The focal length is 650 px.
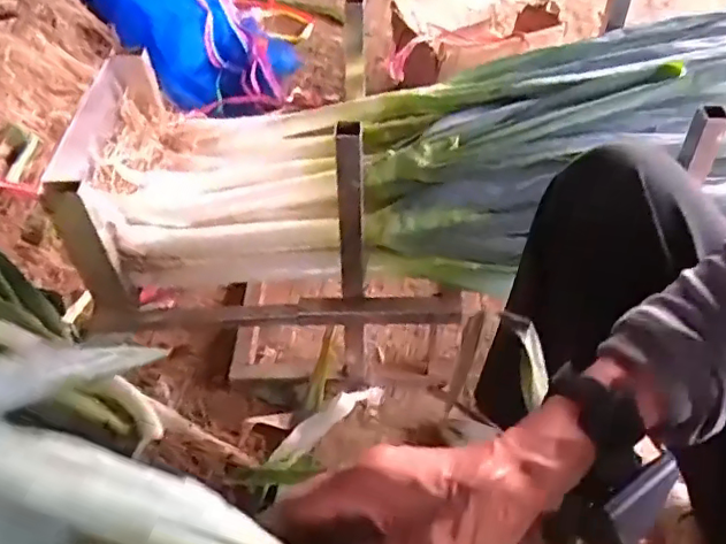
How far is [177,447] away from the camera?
0.794 m

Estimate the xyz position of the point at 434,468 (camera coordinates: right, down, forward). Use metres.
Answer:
(0.037, 0.101, 0.334)

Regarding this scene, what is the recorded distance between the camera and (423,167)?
28.82 inches

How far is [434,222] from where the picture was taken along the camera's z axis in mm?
740

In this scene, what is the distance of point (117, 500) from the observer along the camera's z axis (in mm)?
289

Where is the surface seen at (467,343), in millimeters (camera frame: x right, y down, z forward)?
(84, 57, 514)

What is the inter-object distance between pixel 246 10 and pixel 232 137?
2.431ft

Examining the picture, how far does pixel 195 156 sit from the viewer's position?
0.847 meters

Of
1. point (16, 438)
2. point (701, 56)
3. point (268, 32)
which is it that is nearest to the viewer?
point (16, 438)

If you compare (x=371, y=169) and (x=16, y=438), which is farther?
(x=371, y=169)

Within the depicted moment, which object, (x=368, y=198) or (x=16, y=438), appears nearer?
(x=16, y=438)

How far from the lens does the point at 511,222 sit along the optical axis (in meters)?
0.710

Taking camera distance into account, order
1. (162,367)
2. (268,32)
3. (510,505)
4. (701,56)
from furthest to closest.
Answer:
(268,32) > (162,367) > (701,56) > (510,505)

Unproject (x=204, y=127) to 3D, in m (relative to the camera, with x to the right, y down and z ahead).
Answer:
(-0.203, -0.190, 0.884)

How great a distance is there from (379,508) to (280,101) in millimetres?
1063

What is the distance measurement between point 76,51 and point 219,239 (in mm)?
665

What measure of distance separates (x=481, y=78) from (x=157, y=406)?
561 millimetres

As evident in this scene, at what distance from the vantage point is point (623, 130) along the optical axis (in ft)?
2.310

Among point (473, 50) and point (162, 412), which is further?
point (473, 50)

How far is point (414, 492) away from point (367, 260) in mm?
460

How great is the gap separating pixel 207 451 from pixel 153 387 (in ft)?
0.506

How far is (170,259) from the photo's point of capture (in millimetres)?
784

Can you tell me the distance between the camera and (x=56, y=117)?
119.2 cm
